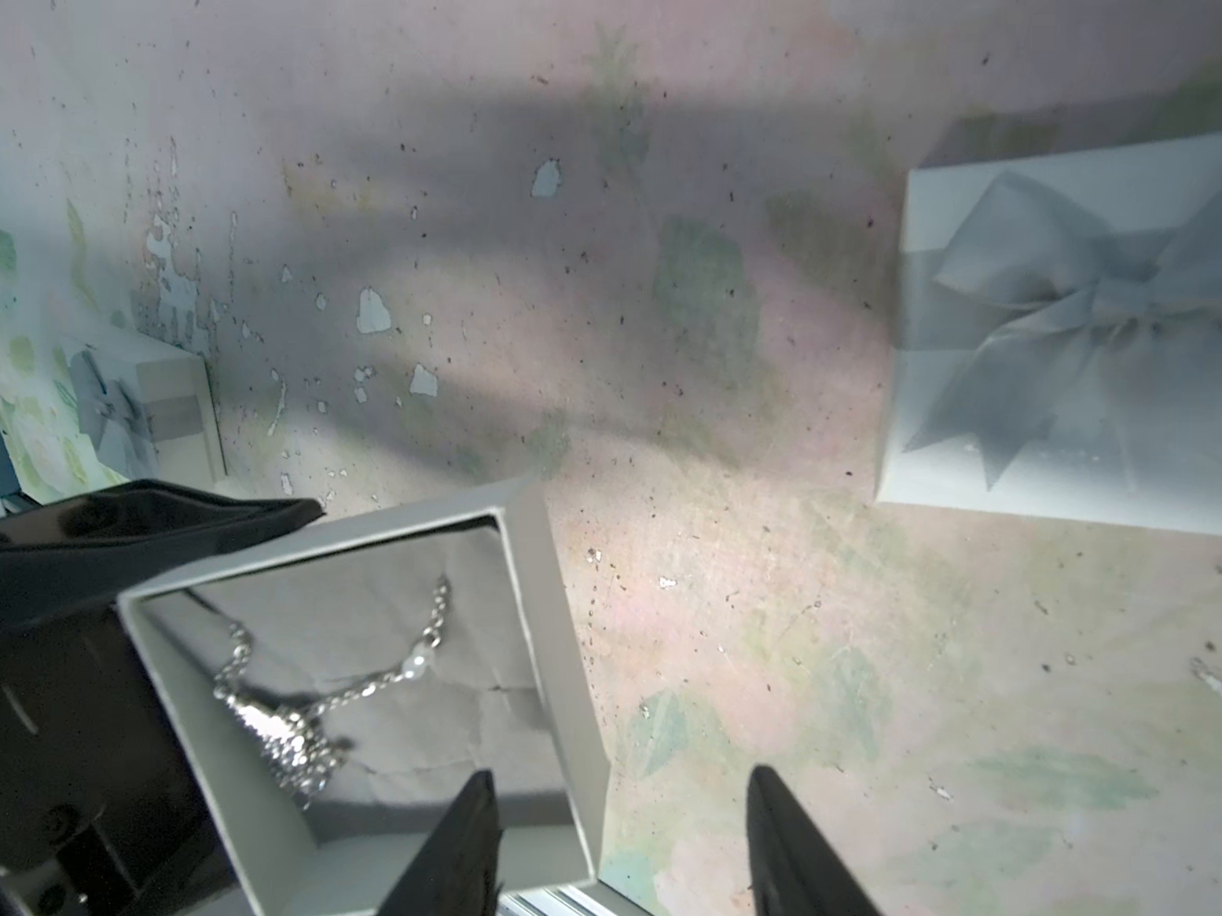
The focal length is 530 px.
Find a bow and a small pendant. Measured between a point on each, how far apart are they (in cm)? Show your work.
Bow: at (1176, 430), depth ≈ 11.2 cm
Small pendant: at (301, 754), depth ≈ 11.3 cm
Gap across the image ≈ 19.6 cm
Depth gap = 11.3 − 11.2 = 0.1 cm
Straight-line distance = √(gap across the image² + depth gap²) = √(19.6² + 0.1²) = 19.6 cm
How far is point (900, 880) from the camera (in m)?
0.199
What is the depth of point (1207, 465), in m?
0.112
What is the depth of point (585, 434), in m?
0.200
